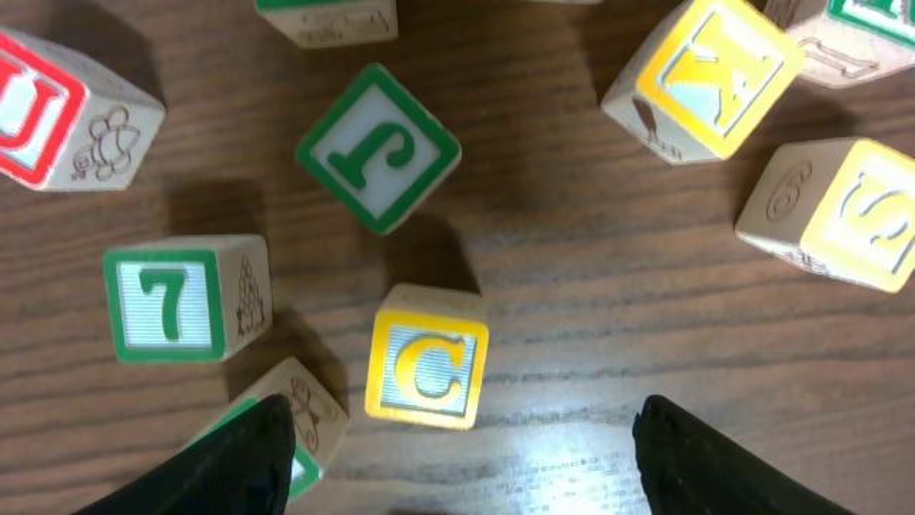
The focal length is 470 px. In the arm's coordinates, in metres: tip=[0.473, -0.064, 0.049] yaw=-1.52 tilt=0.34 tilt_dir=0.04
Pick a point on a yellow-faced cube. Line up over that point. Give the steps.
Yellow-faced cube: pixel (431, 341)
Where the gripper would land: (456, 376)
Error right in the picture ≈ -0.007 m
Error up in the picture ≈ 0.009 m
Picture right, in the arm's axes = (cos(yaw), sin(yaw)) = (cos(-1.52), sin(-1.52)) = (0.051, -0.999)
Picture up, in the arm's axes = (-sin(yaw), cos(yaw)) = (0.999, 0.051)
Move = error right × picture right + error up × picture up = -0.007 × (0.051, -0.999) + 0.009 × (0.999, 0.051) = (0.009, 0.007) m
Goal = tip + move = (0.473, -0.064) + (0.009, 0.007) = (0.482, -0.057) m
Length of the move = √(0.009² + 0.007²) = 0.011 m
Lined up before the move (within 0.02 m)? 0.011 < 0.02, so yes
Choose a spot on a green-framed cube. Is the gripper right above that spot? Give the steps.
Green-framed cube: pixel (379, 150)
Where the gripper would land: (456, 376)
Error right in the picture ≈ -0.018 m
Error up in the picture ≈ 0.057 m
Picture right, in the arm's axes = (cos(yaw), sin(yaw)) = (cos(-1.52), sin(-1.52)) = (0.051, -0.999)
Picture up, in the arm's axes = (-sin(yaw), cos(yaw)) = (0.999, 0.051)
Move = error right × picture right + error up × picture up = -0.018 × (0.051, -0.999) + 0.057 × (0.999, 0.051) = (0.056, 0.021) m
Goal = tip + move = (0.473, -0.064) + (0.056, 0.021) = (0.529, -0.043) m
Length of the move = √(0.056² + 0.021²) = 0.060 m
Lined up (within 0.02 m)? 0.060 ≥ 0.02, so no
